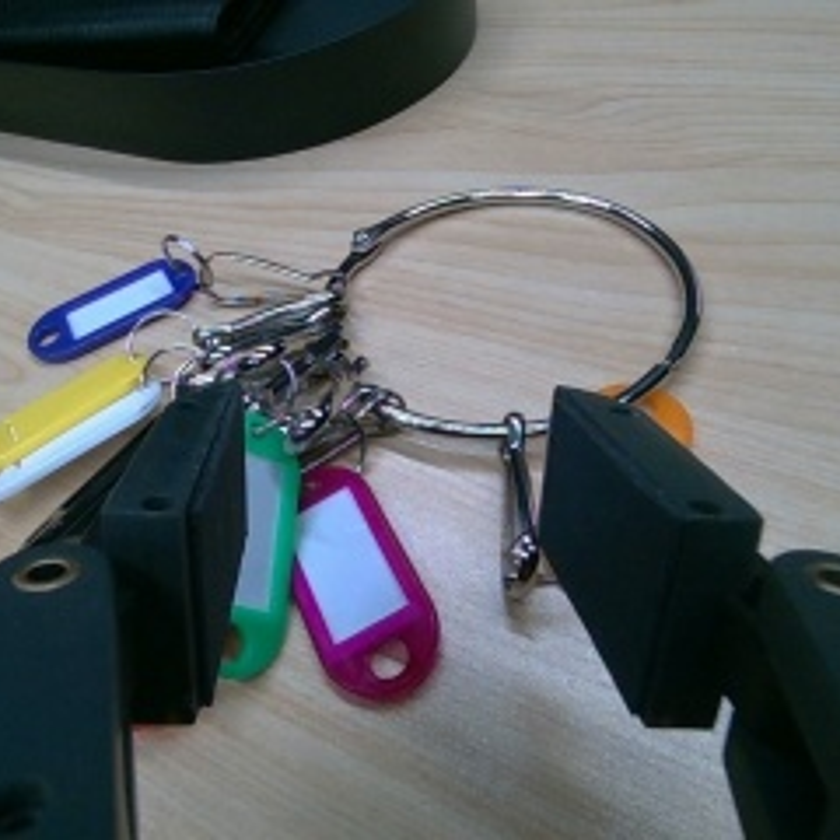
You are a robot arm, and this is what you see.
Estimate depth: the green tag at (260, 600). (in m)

0.134 m

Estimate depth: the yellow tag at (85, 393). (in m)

0.176 m

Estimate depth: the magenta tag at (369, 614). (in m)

0.133 m

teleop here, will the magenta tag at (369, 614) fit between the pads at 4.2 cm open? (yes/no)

Yes

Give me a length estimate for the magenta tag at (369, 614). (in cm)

4.4 cm

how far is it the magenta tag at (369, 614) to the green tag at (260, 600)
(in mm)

19 mm

